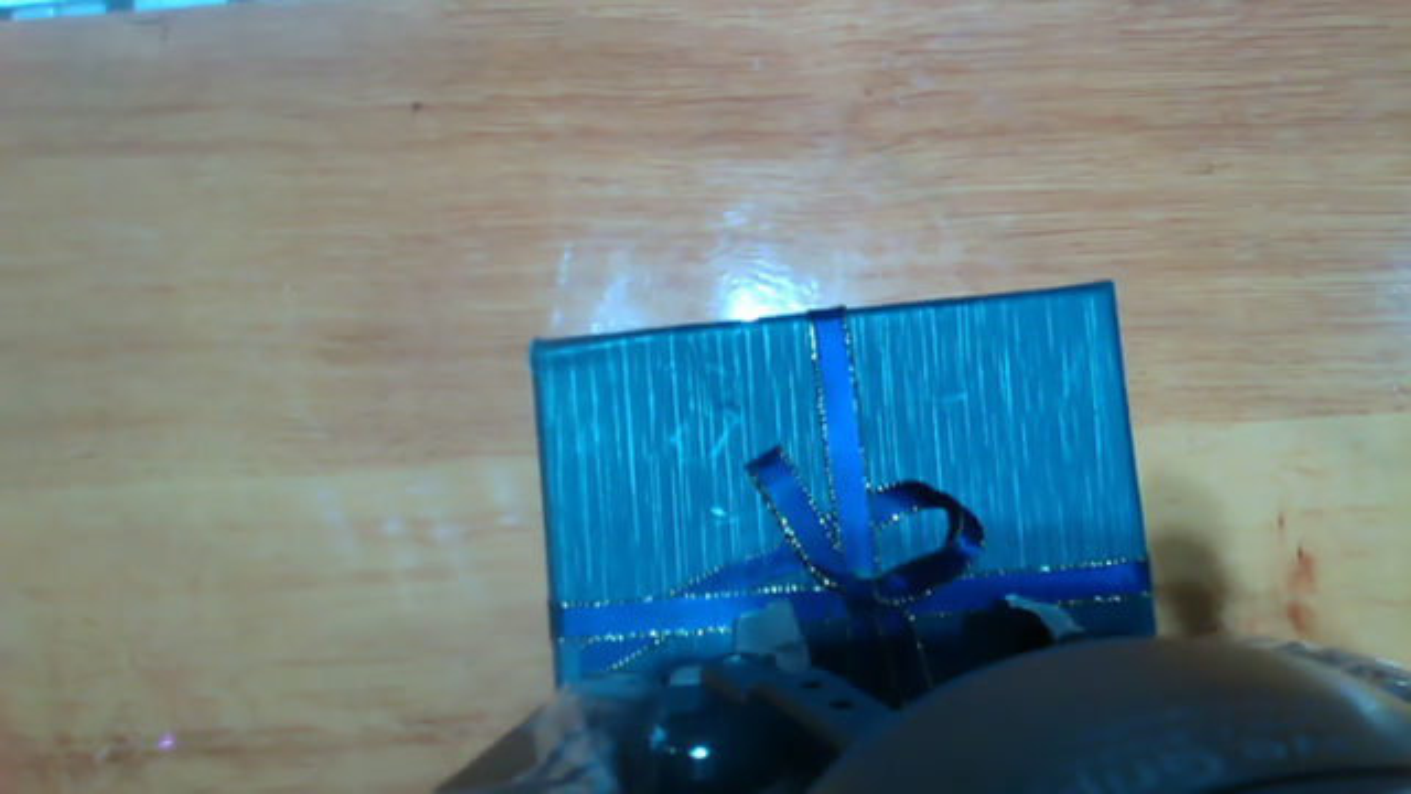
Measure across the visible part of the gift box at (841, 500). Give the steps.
Real size ≈ 14.7 cm
Opposite edges: (548, 529), (1134, 472)
Apparent size = √((1134 - 548)² + (529 - 472)²) = 589 px
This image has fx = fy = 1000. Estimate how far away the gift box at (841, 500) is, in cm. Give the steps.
Distance = focal length × real size / apparent size = 1000 × 14.7 / 589 = 25.0 cm
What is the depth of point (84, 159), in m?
0.349
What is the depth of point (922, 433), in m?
0.250
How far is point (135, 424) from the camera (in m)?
0.341
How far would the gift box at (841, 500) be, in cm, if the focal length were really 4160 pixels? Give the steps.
Distance = focal length × real size / apparent size = 4160 × 14.7 / 589 = 103.8 cm
